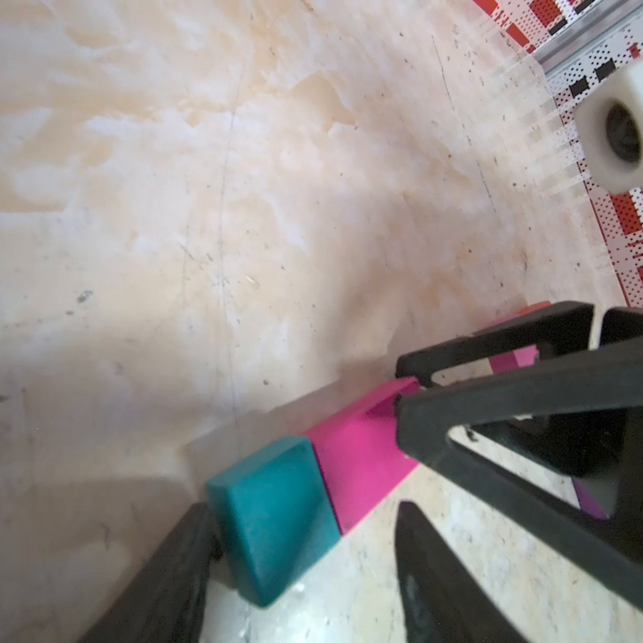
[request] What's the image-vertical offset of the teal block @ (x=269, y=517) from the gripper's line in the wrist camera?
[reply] 1 millimeter up
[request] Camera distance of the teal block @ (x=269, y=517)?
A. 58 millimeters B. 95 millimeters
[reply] B
